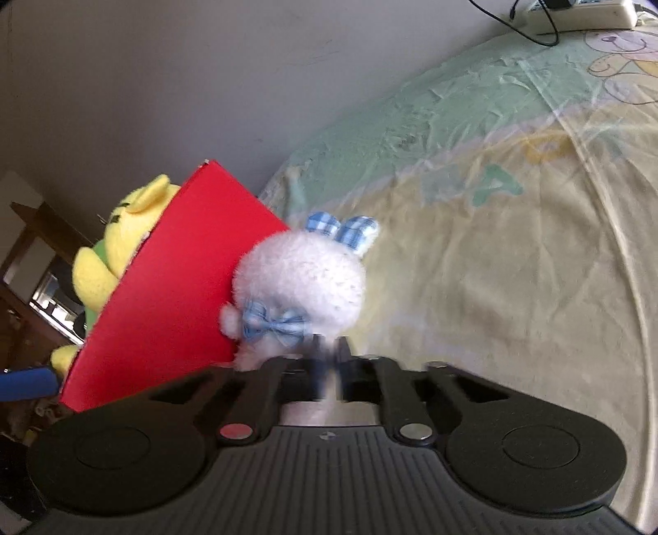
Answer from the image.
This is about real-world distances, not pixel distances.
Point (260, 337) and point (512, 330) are 125 millimeters apart.
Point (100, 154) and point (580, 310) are 1407 millimeters apart.
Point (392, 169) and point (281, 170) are 389 millimeters apart.
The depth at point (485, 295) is 138 millimeters.
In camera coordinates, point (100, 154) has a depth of 926 millimeters.
